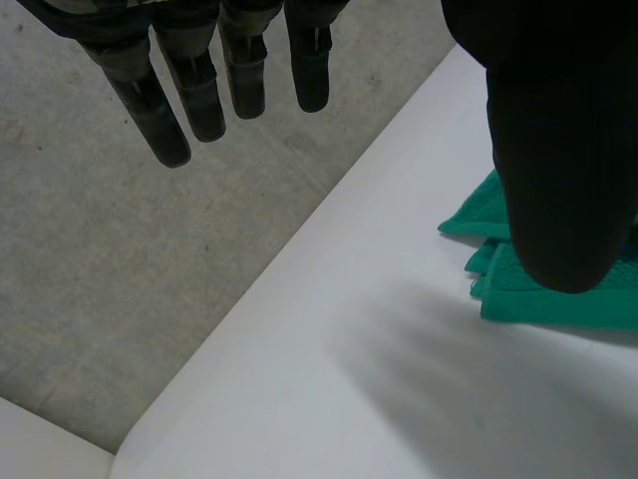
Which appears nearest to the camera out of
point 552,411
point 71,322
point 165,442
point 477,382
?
point 552,411

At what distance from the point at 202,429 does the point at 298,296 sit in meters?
0.186

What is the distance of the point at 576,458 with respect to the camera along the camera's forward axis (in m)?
0.162

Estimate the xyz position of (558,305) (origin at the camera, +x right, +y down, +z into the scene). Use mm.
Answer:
(124, 33, 202)

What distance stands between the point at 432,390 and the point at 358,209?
0.332 metres

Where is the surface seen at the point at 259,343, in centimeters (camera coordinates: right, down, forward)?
(-7.5, 12.5, 48.4)

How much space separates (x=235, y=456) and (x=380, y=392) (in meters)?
0.170

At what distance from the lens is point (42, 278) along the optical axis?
582 mm

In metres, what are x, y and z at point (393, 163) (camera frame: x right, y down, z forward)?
(0.105, -0.114, 0.562)

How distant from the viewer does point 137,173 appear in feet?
1.985

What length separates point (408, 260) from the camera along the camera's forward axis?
356 mm

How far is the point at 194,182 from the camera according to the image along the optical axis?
63.5 centimetres

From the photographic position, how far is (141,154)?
0.603 metres

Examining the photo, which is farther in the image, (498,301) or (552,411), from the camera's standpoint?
(498,301)

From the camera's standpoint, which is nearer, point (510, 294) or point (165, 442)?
point (510, 294)

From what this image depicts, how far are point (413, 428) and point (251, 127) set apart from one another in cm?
54.7

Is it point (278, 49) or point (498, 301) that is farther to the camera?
point (278, 49)

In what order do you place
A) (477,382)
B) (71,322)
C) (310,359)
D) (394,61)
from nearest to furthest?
(477,382) → (310,359) → (71,322) → (394,61)

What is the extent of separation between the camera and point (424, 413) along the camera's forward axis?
231 mm

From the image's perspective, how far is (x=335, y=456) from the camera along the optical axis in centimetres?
25.9

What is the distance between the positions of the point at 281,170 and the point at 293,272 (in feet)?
0.682

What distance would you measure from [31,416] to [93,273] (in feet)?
0.750

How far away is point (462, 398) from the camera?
0.219 m
